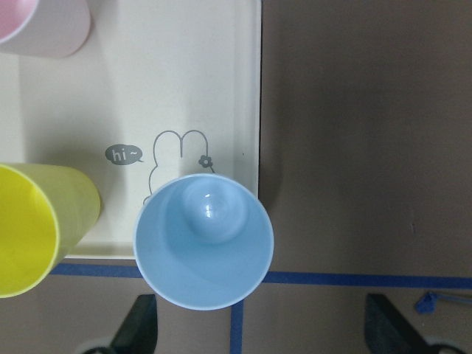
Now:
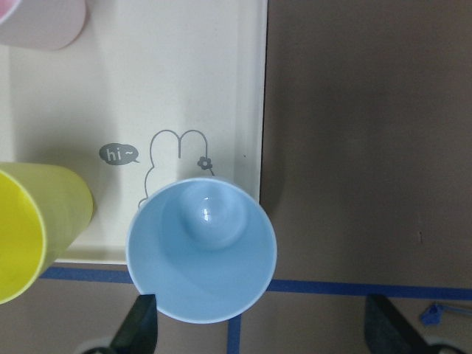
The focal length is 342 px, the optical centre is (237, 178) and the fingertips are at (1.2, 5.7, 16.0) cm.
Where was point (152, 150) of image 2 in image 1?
[155, 150]
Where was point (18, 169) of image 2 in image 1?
[30, 169]
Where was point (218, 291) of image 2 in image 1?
[220, 281]
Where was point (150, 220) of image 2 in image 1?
[154, 215]
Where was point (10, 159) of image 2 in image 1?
[21, 160]
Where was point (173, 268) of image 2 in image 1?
[178, 261]
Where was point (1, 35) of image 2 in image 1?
[16, 46]
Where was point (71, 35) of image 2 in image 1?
[77, 43]
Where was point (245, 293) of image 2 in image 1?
[245, 281]
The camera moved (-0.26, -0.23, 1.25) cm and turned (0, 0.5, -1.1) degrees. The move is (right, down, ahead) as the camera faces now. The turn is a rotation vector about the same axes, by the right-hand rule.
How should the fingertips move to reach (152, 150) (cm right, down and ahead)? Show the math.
In image 1: (155, 150)
Lens distortion: small
Corrected for the turn = (155, 150) rotated by (0, -0.5, 1.1) degrees = (152, 148)
Shift in y = 148 − 150 = -2 px, too small to triangulate
Depth ≈ 25.1 cm
Right of the camera = (x − centre x) × depth / focal length = (152 − 237) × 25.1 / 342 = -6.2 cm
Down from the camera = (y − centre y) × depth / focal length = (150 − 178) × 25.1 / 342 = -2.1 cm
Offset = (right, down, depth) − fingertips = (-6.2, -2.1, 25.1) − (1.2, 5.7, 16.0) = (-7.4, -7.8, 9.1) cm
Would closing now pinch that exact spot? no
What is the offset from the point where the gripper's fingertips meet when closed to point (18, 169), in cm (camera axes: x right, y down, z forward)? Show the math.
In image 1: (30, 169)
Lens distortion: small
Corrected for the turn = (30, 169) rotated by (0, -0.5, 1.1) degrees = (26, 165)
Shift in x = 26 − 18 = 8 px, too small to triangulate
Depth ≈ 18.2 cm
Right of the camera = (x − centre x) × depth / focal length = (18 − 237) × 18.2 / 342 = -11.7 cm
Down from the camera = (y − centre y) × depth / focal length = (169 − 178) × 18.2 / 342 = -0.5 cm
Offset = (right, down, depth) − fingertips = (-11.7, -0.5, 18.2) − (1.2, 5.7, 16.0) = (-12.9, -6.2, 2.2) cm
Would closing now pinch that exact spot? no
